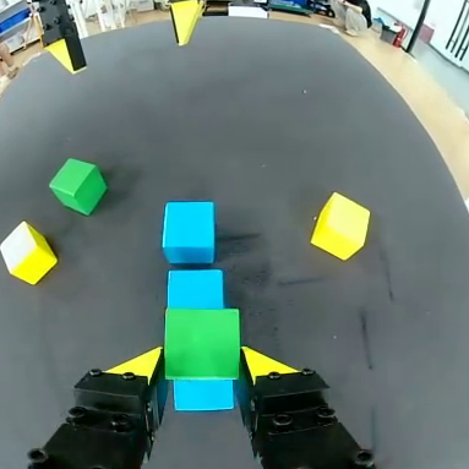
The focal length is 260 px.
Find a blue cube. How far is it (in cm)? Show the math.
Position in the image: (187, 223)
Endpoints: (163, 233), (214, 233)
Size in pixels = 214 - 163 = 51 px
True size ≈ 3.0 cm
Depth = focal length * true size / size in pixels = 260 * 3.0 / 51 = 15.3 cm
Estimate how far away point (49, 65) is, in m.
0.311
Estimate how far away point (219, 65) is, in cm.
26.5
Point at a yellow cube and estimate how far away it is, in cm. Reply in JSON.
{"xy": [343, 219], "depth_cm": 15.2}
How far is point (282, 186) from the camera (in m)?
0.195
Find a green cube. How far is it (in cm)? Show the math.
Position in the image: (201, 336)
Endpoints: (164, 344), (239, 344)
Size in pixels = 239 - 164 = 75 px
True size ≈ 3.1 cm
Depth = focal length * true size / size in pixels = 260 * 3.1 / 75 = 10.7 cm
